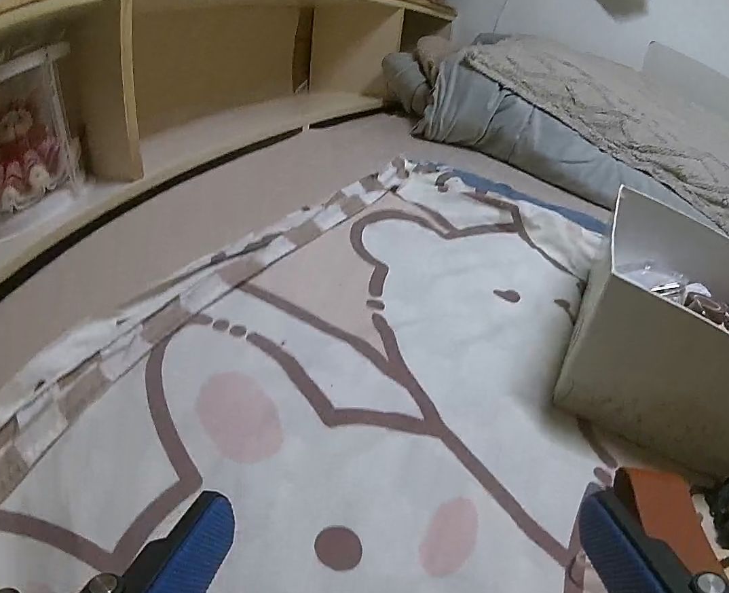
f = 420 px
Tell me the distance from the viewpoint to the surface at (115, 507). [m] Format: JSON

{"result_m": 0.160}

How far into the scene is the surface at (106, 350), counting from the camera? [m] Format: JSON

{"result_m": 0.231}

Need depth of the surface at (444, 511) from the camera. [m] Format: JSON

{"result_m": 0.189}

